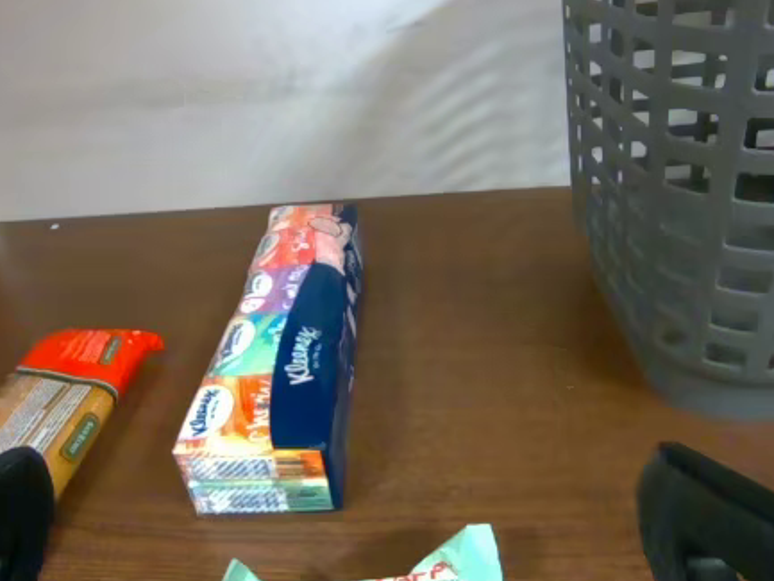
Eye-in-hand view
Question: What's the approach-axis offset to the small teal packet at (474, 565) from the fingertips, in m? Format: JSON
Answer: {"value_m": 0.074}

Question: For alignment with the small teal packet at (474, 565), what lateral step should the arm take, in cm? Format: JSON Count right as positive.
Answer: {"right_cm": 4.4}

